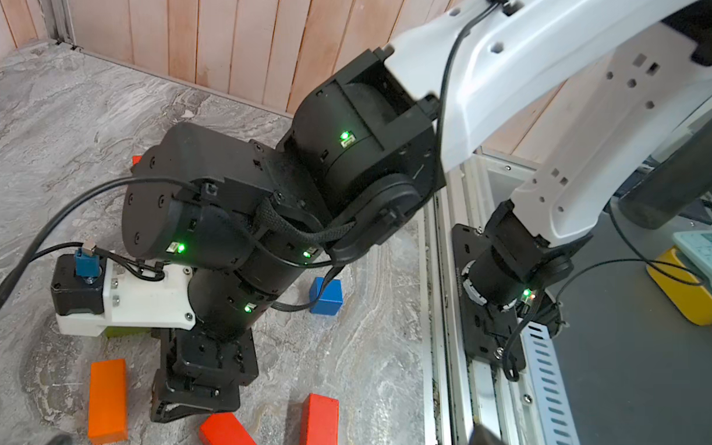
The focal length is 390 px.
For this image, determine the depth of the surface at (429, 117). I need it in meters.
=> Its depth is about 0.214 m.
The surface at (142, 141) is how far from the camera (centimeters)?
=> 51.8 cm, roughly.
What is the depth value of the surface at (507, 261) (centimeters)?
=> I'd say 50.2 cm.
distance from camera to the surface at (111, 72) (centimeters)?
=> Close to 58.5 cm.
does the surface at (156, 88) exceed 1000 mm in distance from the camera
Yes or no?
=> No.
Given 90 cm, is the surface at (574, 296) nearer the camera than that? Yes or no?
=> Yes.
